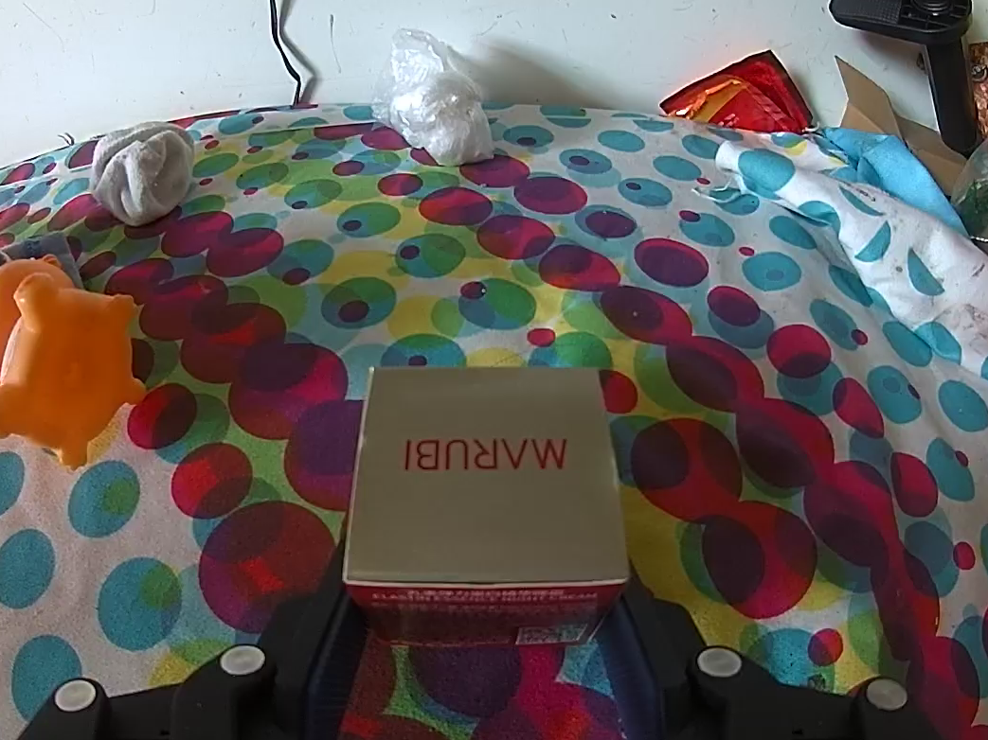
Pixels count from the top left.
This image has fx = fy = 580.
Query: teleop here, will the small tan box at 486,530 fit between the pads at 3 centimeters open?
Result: No
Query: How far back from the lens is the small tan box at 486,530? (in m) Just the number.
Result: 0.089
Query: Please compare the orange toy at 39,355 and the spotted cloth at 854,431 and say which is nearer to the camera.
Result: orange toy
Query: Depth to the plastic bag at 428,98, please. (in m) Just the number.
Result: 0.224
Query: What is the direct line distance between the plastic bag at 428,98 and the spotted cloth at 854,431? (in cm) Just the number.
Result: 20.7
